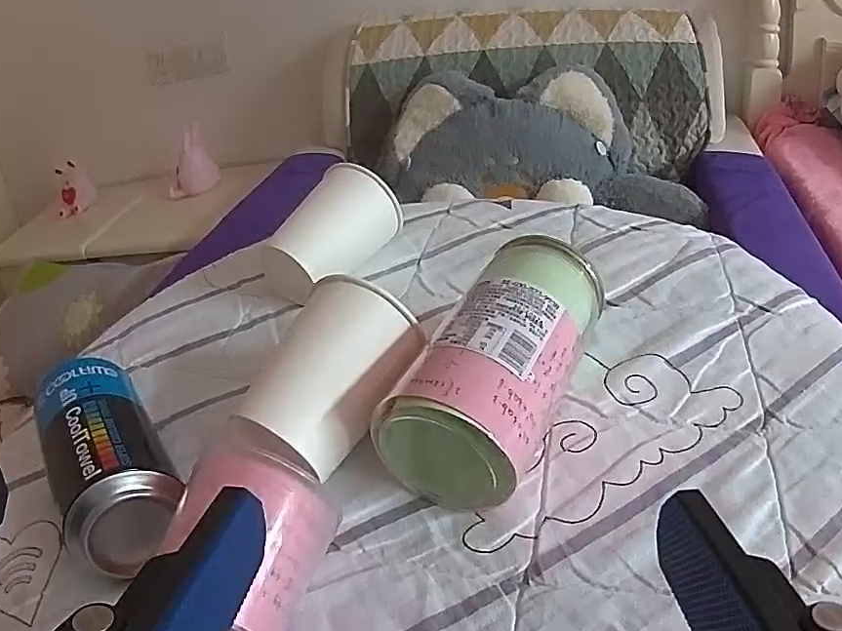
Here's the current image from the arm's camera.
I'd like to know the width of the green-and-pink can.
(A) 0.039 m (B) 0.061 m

(B) 0.061 m

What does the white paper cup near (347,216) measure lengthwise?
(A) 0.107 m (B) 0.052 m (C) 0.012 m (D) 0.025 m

(A) 0.107 m

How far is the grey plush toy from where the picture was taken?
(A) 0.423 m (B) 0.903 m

(B) 0.903 m

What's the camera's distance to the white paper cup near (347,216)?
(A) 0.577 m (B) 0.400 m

(B) 0.400 m

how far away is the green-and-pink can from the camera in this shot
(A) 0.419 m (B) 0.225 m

(B) 0.225 m

